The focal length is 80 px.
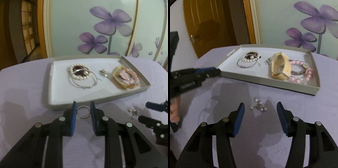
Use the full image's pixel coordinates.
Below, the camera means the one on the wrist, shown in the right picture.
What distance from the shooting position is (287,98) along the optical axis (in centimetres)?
14.6

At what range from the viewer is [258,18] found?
0.509 m

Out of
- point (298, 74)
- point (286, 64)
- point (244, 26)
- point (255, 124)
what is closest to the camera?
point (255, 124)

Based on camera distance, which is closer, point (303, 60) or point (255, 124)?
point (255, 124)

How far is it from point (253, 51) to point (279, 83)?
7.73 inches

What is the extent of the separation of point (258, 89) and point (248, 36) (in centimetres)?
266.6

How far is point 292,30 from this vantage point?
472 mm

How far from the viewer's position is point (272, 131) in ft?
0.361

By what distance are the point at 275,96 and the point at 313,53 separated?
0.920ft

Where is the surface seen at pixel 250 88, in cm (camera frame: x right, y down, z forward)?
(-0.7, 1.1, 18.0)

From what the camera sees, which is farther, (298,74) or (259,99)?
(298,74)

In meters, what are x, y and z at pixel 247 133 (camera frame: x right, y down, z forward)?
(-0.013, 0.083, 0.115)

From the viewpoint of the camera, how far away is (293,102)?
137mm

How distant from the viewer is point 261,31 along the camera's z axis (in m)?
0.590

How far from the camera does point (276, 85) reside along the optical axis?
15.7cm

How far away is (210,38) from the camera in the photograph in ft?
3.615

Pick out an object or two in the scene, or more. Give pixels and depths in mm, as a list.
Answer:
- flowered sliding wardrobe (312, 26): 350 mm
- lilac-clothed table (325, 110): 104 mm
- wooden door (209, 26): 952 mm

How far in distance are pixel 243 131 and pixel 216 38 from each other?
1.595 m
